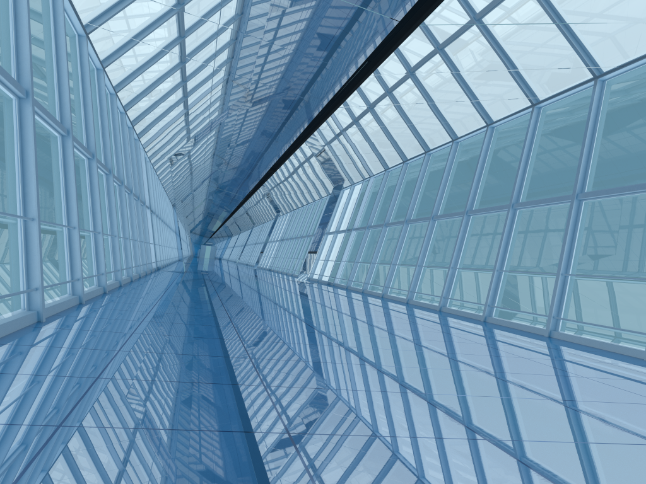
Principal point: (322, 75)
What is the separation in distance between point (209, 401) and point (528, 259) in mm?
37713

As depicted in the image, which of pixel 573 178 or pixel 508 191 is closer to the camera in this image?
pixel 508 191

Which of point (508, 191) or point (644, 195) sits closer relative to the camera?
point (508, 191)

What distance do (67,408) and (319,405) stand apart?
1.33 m

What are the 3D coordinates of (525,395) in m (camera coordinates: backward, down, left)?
(-3.82, 2.29, -1.45)

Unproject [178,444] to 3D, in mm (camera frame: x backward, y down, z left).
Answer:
(-2224, 1538, 600)

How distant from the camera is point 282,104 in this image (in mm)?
10727

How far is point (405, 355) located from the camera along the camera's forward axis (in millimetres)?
5130

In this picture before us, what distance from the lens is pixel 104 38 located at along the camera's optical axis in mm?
10044

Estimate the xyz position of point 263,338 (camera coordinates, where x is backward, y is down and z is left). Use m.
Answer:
(-5.39, 2.66, 0.60)

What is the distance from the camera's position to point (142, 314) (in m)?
6.49

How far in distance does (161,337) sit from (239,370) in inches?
58.0

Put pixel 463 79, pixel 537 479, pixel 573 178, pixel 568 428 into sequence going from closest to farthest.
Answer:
pixel 537 479 → pixel 568 428 → pixel 463 79 → pixel 573 178

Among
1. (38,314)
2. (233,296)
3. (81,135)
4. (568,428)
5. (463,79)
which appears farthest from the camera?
(81,135)

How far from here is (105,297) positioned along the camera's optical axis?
26.5ft

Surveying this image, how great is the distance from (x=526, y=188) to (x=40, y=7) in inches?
1345

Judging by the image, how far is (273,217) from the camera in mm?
48847

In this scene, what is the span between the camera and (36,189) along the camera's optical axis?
18.1 feet

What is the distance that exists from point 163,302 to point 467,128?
8.62 metres

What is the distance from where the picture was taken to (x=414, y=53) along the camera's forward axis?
24.3ft

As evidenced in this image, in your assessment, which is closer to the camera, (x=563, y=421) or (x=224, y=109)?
(x=563, y=421)

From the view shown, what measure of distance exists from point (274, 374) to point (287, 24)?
4524mm

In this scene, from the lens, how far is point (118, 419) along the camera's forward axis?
8.13 ft
